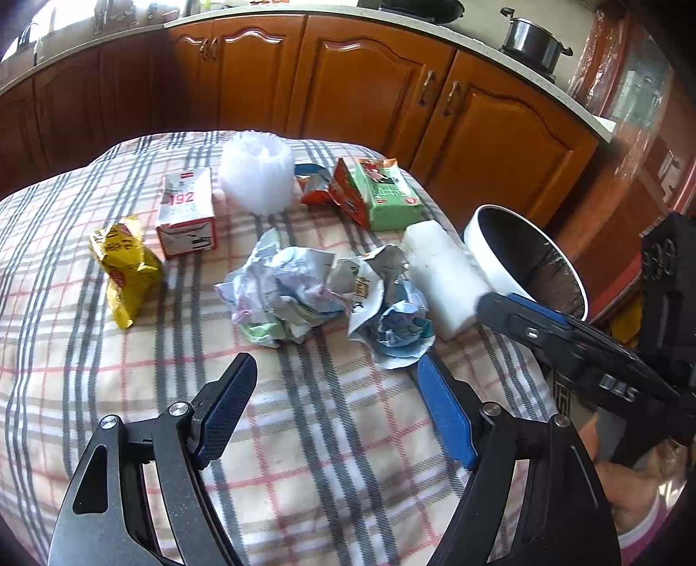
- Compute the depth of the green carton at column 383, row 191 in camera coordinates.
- The image puts the green carton at column 383, row 191 at a depth of 9 inches.
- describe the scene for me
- A cloth-covered table in a kitchen is scattered with crumpled paper, small boxes, wrappers and white packing-like material, with an open white container at the right. Black gripper jaws reach in from the bottom, and a second black gripper comes in from the right with a hand near it. Wooden cabinets and a counter with cookware are behind.
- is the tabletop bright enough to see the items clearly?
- yes, well lit
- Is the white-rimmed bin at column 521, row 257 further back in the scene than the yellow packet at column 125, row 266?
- Yep
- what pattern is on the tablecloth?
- It's a plaid of dark grey-blue and thin red lines on a pale background.
